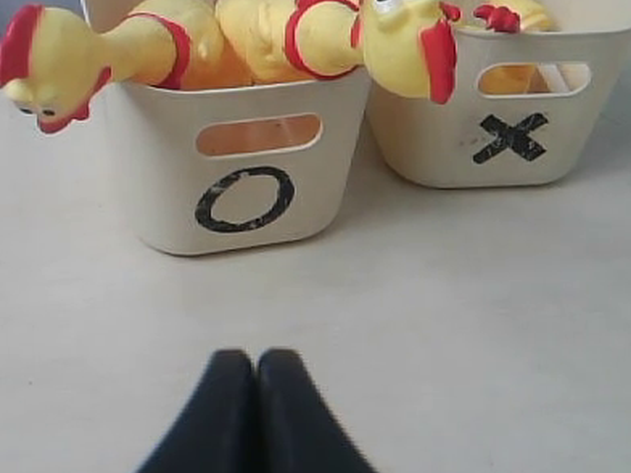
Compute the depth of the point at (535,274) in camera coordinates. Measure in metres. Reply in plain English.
The range from the camera to the point at (535,274) is 0.564 metres.
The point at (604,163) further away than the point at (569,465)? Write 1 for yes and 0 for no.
1
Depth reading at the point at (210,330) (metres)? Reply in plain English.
The distance between the lens and the point at (210,330) is 0.495 metres.
